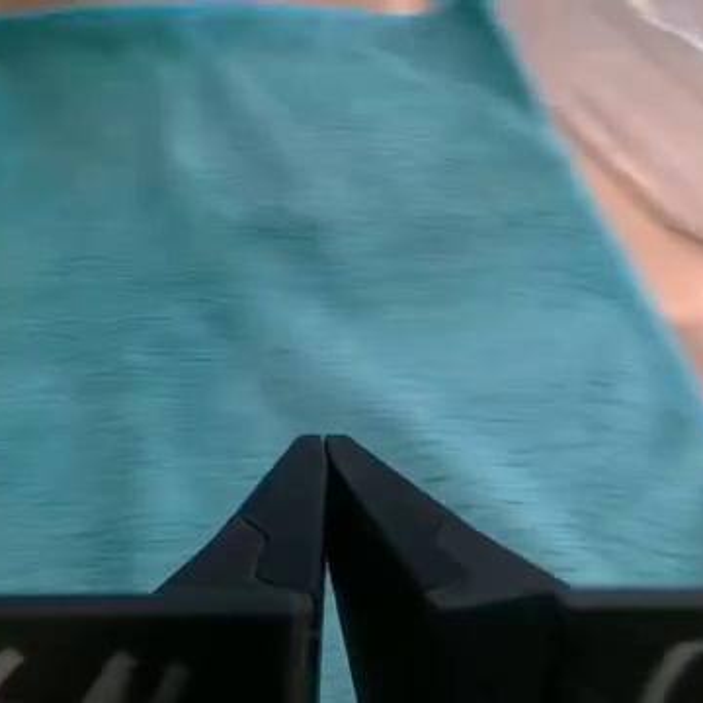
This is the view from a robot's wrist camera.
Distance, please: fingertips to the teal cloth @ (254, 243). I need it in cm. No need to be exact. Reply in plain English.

Looks like 13 centimeters.

